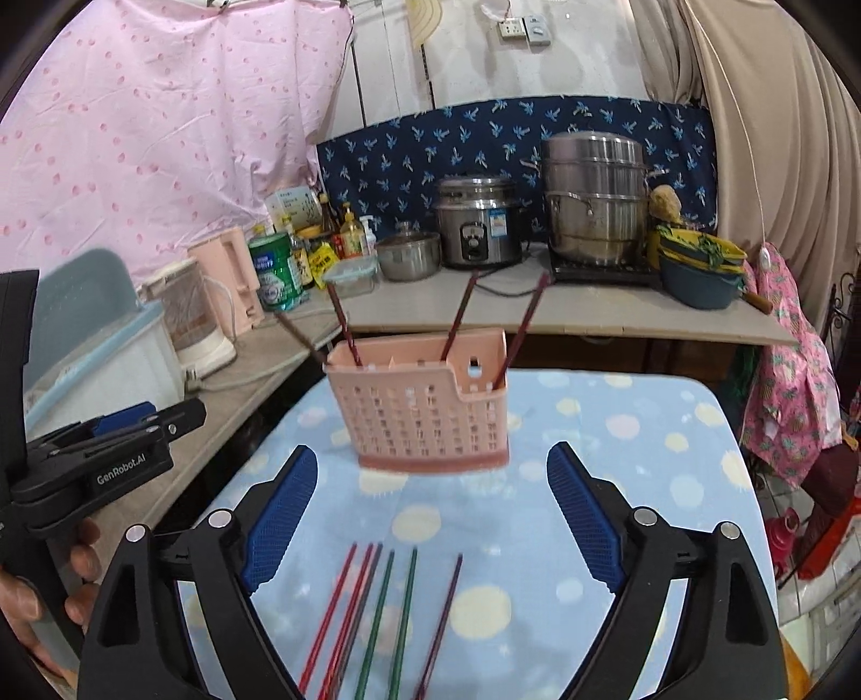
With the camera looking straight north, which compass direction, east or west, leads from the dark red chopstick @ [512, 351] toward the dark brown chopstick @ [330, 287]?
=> west
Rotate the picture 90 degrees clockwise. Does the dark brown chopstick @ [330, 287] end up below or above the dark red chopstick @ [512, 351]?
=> above
